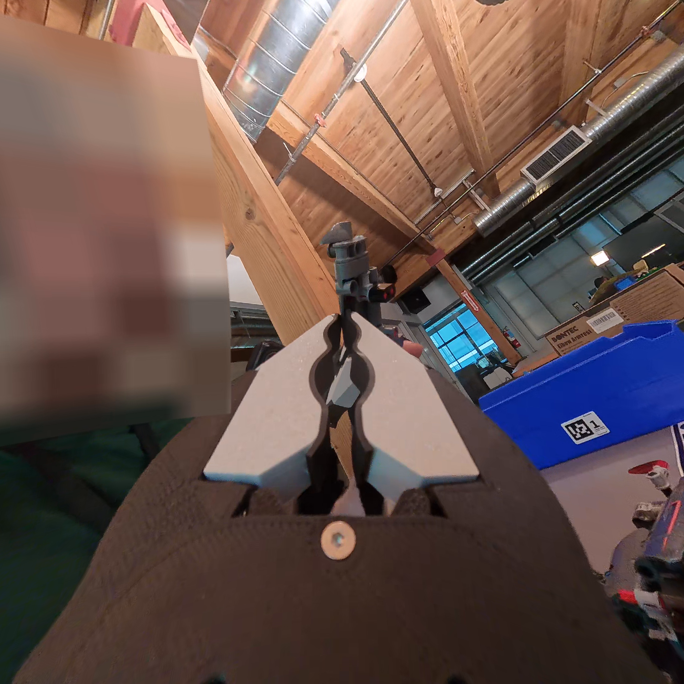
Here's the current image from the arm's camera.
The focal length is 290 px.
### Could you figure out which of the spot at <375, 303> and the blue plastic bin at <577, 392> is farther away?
The blue plastic bin at <577, 392>.

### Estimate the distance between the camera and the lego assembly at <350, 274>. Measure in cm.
13.0 cm.

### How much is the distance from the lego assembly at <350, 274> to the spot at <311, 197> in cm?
361.1 cm.

